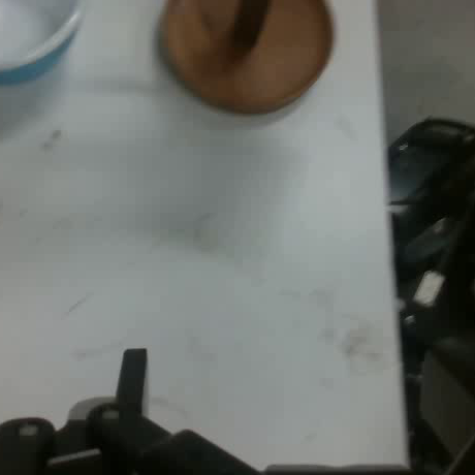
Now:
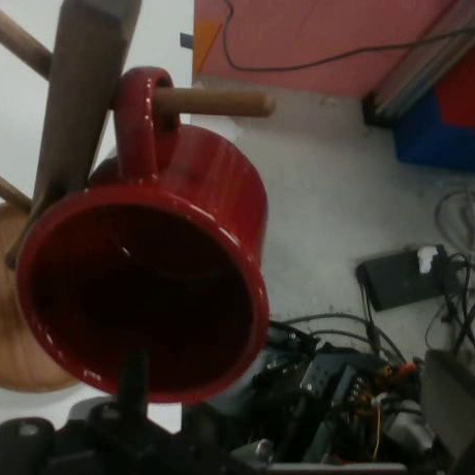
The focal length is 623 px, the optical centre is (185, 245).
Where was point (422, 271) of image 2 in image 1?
out of view
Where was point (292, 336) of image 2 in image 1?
[464, 134]
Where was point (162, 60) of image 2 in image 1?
out of view
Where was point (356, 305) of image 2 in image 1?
out of view
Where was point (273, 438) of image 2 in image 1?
[453, 216]
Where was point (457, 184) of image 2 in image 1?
out of view
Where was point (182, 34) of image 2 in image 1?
out of view
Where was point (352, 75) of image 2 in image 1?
out of view
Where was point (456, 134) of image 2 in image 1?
out of view
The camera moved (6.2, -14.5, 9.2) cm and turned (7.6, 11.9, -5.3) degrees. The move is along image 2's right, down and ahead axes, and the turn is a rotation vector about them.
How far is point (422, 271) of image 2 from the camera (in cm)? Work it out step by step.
Same point in image 1: out of view, so can't triangulate
Estimated depth ≈ 127.3 cm
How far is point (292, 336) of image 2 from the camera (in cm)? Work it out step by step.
Same point in image 1: (464, 134)
Lens distortion: small
Corrected for the turn = (464, 134) rotated by (-7.6, -11.9, 5.3) degrees = (322, 241)
Shift in y = 241 − 336 = -95 px
Pixels from centre = 241 − 245 = -4 px
Depth = (focal length × move down − pixels from centre × move ahead) ÷ shift = (623 × (-14.5) − (-4) × 9.2) ÷ (-95) = (-9033.5 − (-36.8)) ÷ (-95) = -8996.7 ÷ (-95) = 94.7 cm
